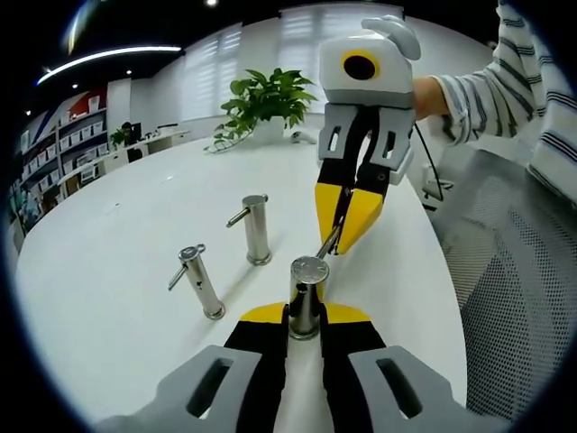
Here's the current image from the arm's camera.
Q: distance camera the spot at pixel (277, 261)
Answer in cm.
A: 18.7 centimetres
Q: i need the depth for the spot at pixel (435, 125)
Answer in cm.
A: 18.8 centimetres
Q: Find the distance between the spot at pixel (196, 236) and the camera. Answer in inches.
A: 8.2 inches
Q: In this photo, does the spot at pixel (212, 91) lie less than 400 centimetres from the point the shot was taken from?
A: Yes
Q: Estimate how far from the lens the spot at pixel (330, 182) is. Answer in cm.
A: 13.5 centimetres
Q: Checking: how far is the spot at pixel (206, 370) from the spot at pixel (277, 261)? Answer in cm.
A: 14.4 centimetres
